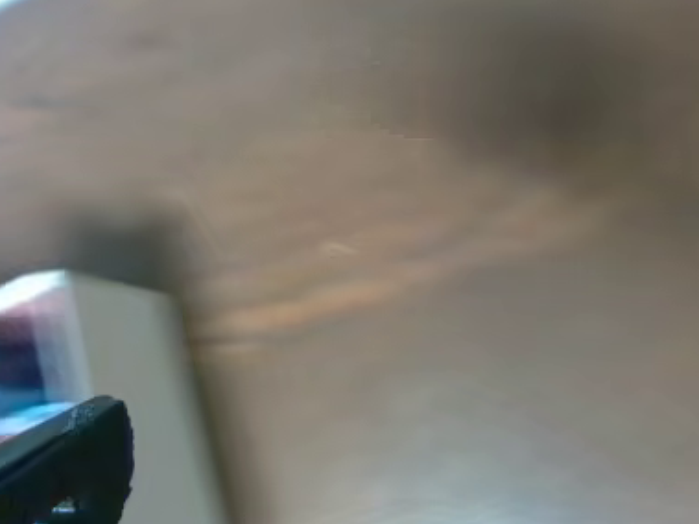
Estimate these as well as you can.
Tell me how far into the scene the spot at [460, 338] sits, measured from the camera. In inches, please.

12.8 in

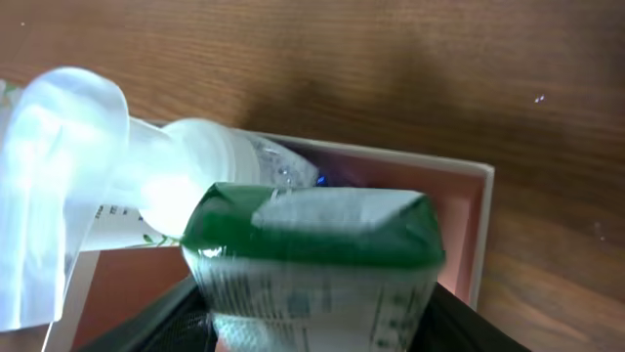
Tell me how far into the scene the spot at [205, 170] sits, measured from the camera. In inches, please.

3.8 in

